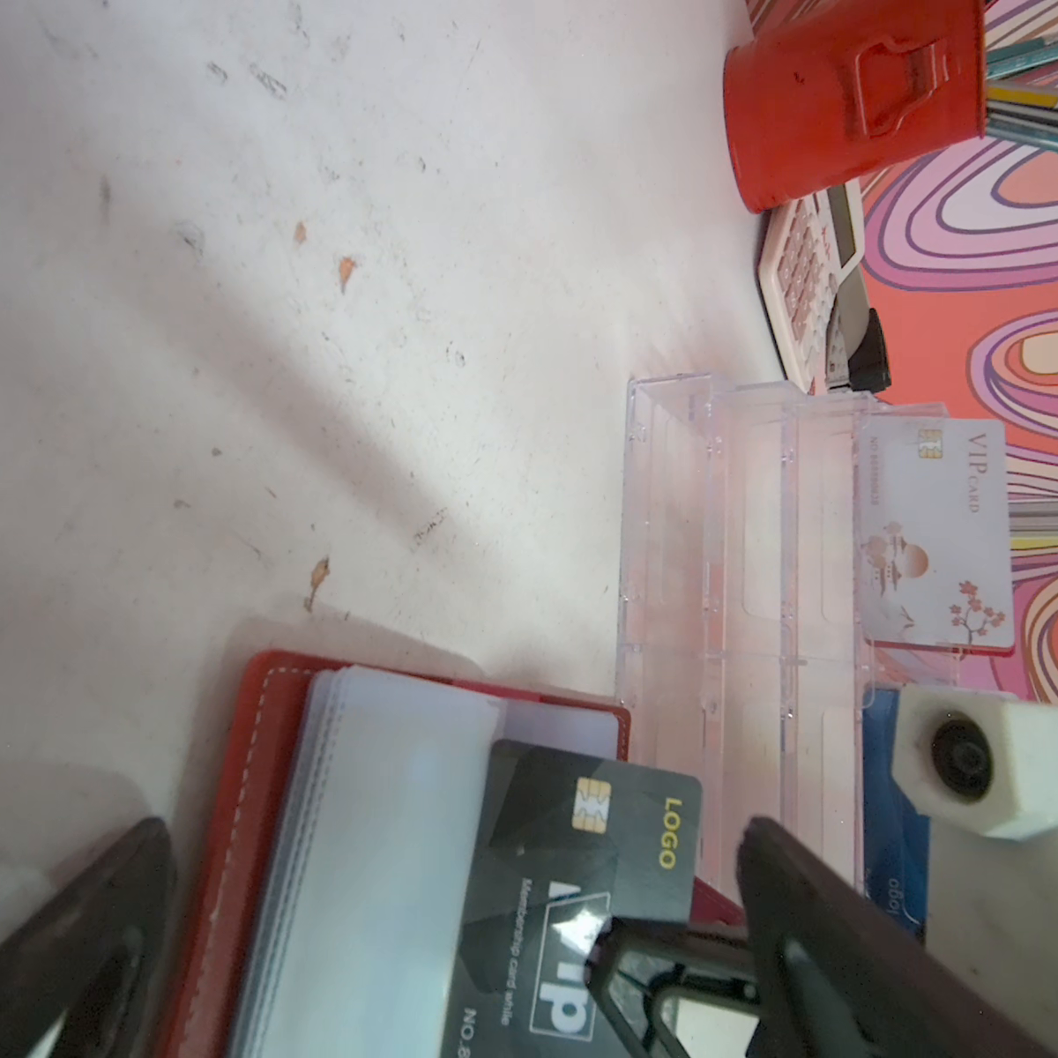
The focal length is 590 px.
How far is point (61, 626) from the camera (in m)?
0.09
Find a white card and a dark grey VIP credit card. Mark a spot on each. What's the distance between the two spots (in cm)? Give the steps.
White card: pixel (935, 582), depth ≈ 25.6 cm
Dark grey VIP credit card: pixel (588, 828), depth ≈ 14.3 cm
Gap across the image ≈ 18.1 cm
Depth gap = 25.6 - 14.3 = 11.3 cm
Distance = √(gap across the image² + depth gap²) = √(18.1² + 11.3²) = 21.3 cm
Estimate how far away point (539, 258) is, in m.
0.19
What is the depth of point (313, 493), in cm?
12.1
